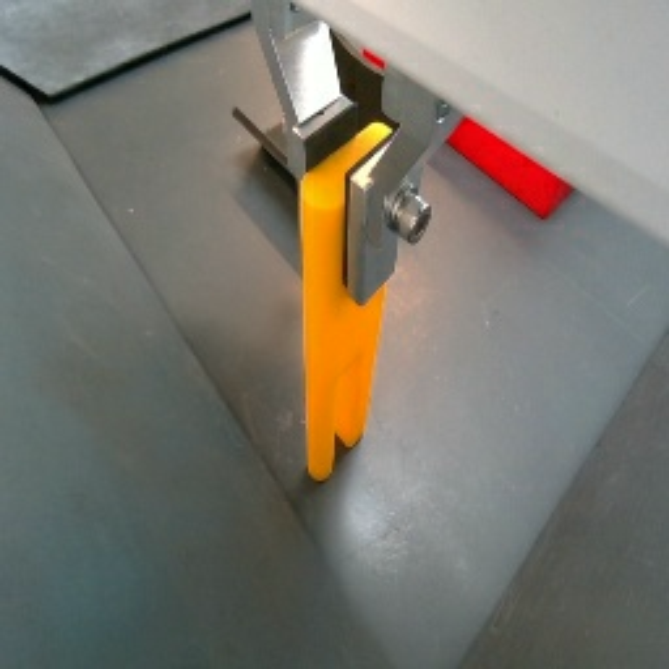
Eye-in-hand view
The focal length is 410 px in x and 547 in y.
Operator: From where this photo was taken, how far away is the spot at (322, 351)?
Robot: Approx. 169 millimeters
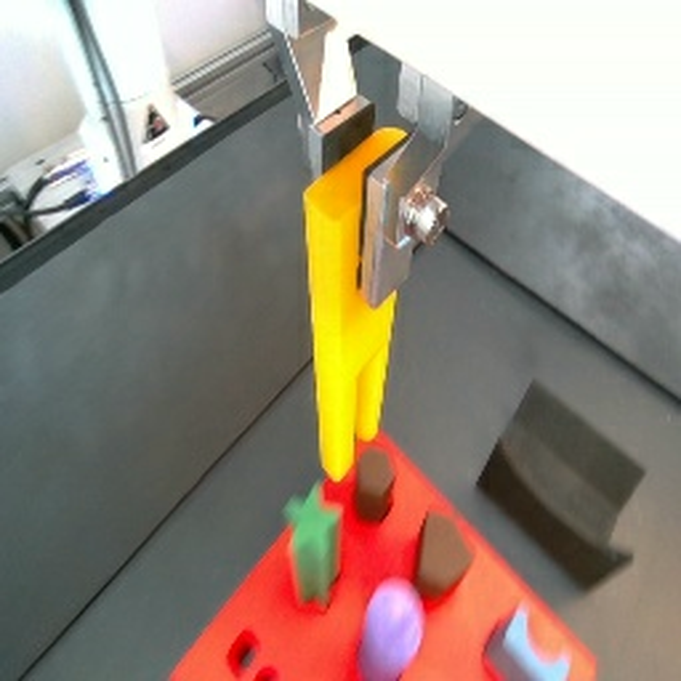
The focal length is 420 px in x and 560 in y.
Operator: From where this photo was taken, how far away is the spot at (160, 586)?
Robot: Approx. 388 millimeters
